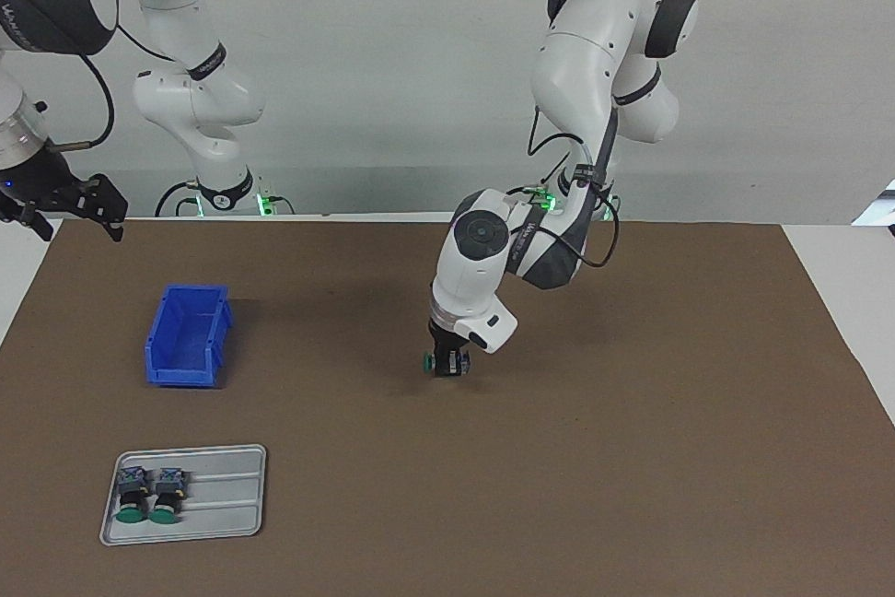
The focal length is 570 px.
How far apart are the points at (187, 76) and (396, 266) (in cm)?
53.4
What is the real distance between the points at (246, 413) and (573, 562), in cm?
57.2
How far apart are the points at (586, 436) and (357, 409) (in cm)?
38.9
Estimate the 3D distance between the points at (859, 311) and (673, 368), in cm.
44.5
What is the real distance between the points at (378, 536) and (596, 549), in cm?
32.6
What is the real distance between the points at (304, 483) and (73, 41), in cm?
64.9
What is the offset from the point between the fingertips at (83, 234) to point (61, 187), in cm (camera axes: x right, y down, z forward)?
3.2, -3.5, -10.0
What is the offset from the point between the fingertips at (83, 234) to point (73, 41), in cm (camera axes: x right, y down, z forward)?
10.8, -14.3, -20.8
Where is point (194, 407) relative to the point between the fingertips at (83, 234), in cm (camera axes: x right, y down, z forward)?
5.7, 25.6, 23.8
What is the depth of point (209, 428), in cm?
95.0
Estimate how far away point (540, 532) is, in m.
0.861
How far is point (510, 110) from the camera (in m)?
1.733
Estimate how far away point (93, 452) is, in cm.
92.2
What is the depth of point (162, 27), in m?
0.966
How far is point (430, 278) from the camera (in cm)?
115.1
